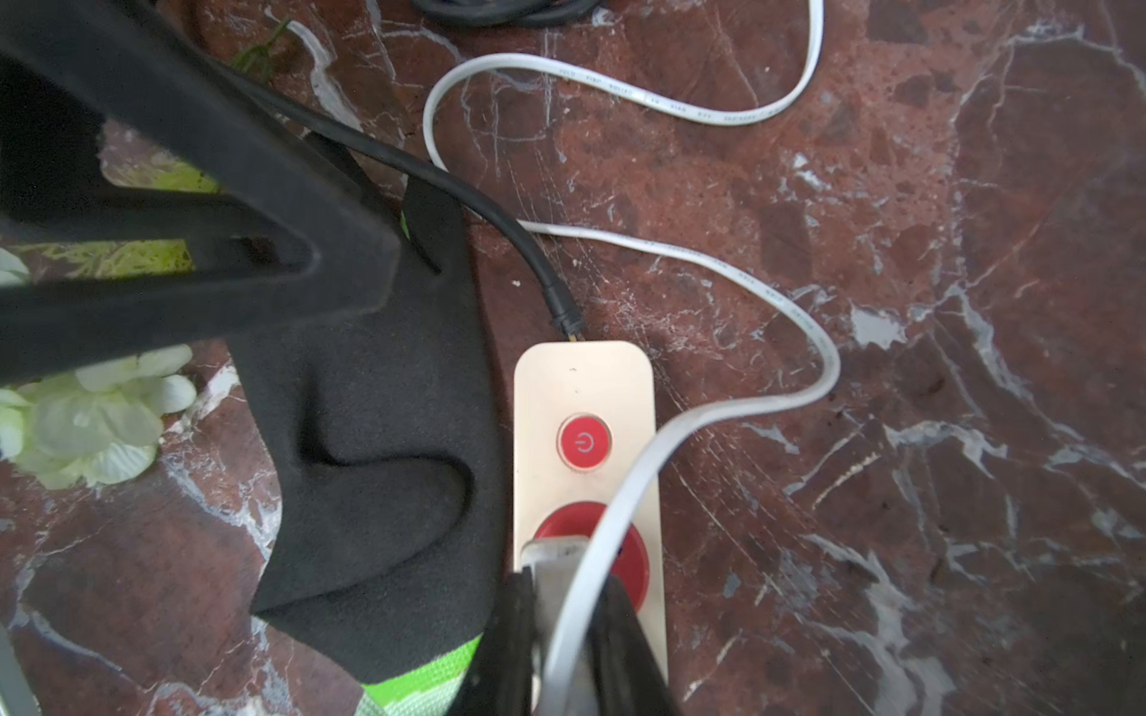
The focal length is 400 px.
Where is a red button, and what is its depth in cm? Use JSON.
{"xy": [582, 441], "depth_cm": 12.7}
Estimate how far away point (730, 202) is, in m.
0.167
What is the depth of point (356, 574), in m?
0.135
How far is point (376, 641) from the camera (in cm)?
13.5
